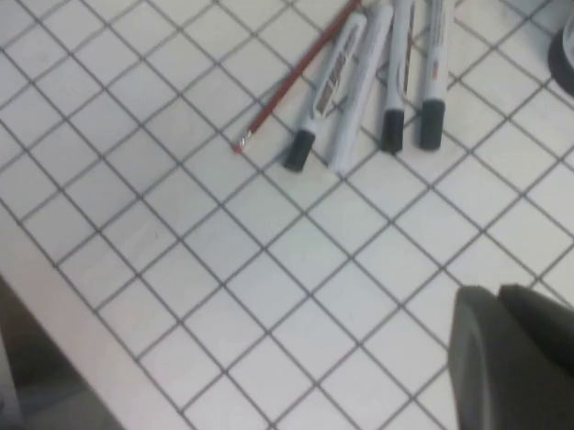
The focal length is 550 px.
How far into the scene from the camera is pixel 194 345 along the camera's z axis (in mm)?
384

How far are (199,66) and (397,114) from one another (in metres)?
0.164

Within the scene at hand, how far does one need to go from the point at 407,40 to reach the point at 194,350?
28.0cm

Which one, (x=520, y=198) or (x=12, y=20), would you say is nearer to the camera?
(x=520, y=198)

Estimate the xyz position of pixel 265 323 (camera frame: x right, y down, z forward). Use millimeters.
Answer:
(-15, 76, 383)

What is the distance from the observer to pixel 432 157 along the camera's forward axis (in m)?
0.412

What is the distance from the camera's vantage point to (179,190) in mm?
420

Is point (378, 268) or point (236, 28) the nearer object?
point (378, 268)

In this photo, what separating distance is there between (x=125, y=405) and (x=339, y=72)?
0.286 m

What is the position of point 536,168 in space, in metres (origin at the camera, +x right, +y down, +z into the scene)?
(0.178, -0.033, 0.402)

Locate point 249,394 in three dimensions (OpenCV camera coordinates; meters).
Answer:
(-0.025, 0.120, 0.371)

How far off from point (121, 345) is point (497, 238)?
27.2cm

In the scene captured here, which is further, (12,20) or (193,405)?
(12,20)

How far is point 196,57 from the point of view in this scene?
454 mm

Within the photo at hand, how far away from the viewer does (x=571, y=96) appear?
1.367 feet

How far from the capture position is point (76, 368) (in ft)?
1.263

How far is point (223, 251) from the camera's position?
402 mm

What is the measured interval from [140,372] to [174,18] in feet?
0.940

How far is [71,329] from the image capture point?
0.395 meters

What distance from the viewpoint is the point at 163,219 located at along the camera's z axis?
414mm

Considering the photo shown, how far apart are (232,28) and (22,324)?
0.281m
